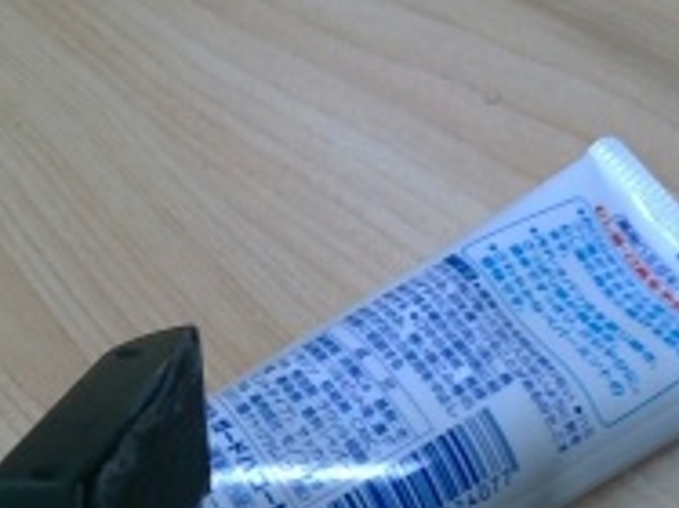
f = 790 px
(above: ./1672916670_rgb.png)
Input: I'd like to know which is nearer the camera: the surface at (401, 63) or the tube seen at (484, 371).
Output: tube seen at (484, 371)
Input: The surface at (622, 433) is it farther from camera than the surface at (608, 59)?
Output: No
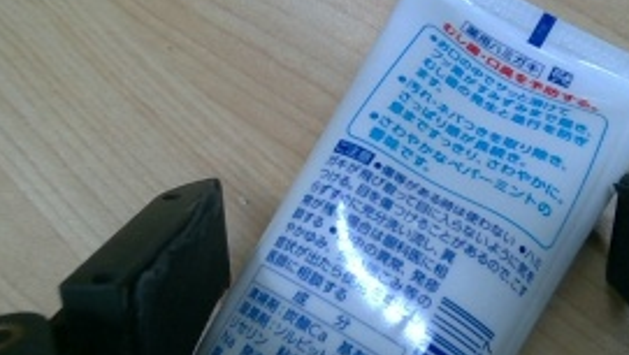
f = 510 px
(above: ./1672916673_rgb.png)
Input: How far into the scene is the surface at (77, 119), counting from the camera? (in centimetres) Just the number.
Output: 12
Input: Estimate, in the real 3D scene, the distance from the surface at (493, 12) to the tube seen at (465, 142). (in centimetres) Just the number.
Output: 3
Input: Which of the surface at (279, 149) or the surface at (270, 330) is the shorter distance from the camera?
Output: surface at (270, 330)
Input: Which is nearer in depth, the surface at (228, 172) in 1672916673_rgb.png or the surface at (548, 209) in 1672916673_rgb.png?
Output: surface at (548, 209) in 1672916673_rgb.png
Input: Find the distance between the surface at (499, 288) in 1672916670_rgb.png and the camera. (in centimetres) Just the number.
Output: 14
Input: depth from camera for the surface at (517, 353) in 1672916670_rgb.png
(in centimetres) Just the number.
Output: 13
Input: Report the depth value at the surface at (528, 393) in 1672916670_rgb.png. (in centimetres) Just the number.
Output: 12
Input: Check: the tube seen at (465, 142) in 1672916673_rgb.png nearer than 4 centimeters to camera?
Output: No
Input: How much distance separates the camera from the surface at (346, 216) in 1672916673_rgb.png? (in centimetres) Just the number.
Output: 9
